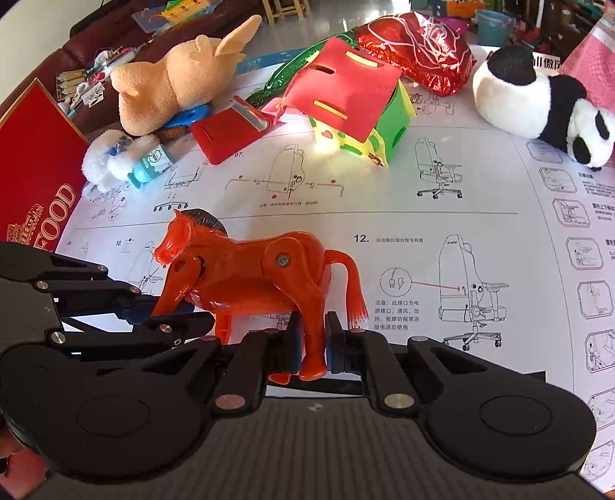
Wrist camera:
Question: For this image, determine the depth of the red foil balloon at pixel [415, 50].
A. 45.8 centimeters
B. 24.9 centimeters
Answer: B

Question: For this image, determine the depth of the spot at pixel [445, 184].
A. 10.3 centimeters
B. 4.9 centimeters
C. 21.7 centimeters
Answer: C

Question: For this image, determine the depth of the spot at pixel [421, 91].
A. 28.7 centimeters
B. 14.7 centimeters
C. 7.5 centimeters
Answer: A

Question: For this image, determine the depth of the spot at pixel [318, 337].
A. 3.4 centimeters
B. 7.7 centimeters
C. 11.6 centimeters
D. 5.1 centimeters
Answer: C

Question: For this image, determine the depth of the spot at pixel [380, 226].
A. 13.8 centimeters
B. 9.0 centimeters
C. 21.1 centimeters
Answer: C

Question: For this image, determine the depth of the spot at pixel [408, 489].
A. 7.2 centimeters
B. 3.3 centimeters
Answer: B

